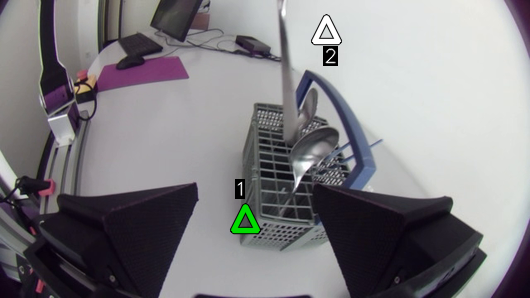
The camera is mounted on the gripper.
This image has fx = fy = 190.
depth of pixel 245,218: 24.0 cm
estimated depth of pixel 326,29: 71.5 cm
